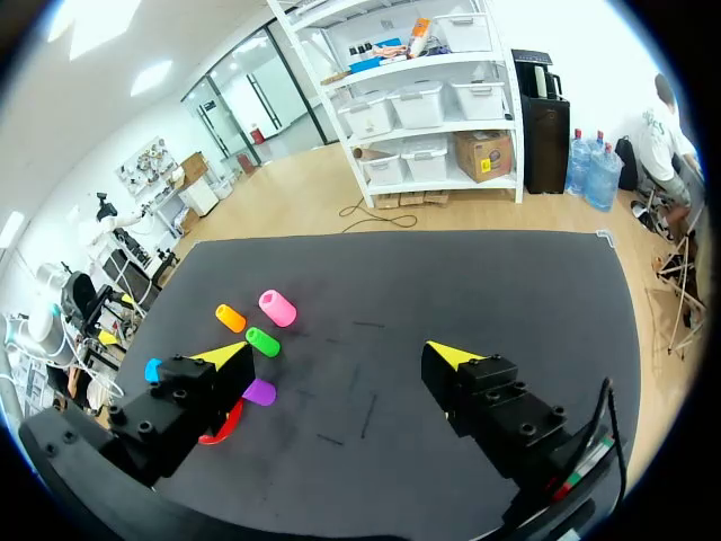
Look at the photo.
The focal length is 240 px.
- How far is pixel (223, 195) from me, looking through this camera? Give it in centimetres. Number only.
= 367.7
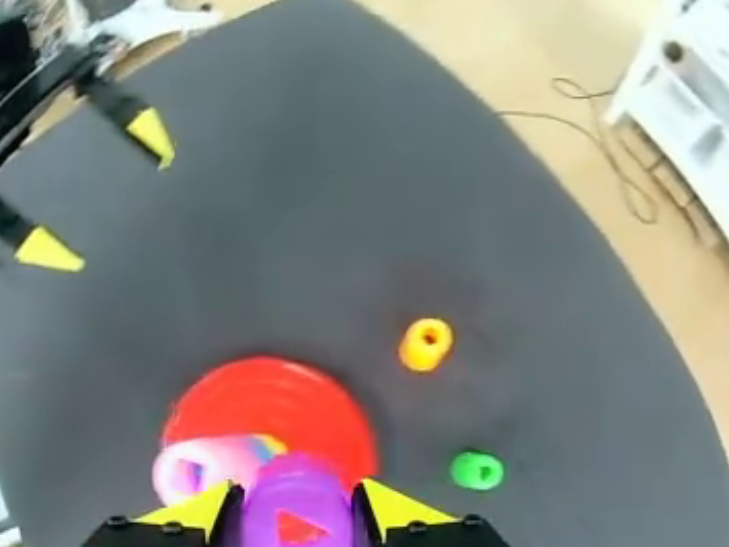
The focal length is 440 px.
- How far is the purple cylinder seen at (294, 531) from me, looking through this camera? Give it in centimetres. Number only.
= 8.7
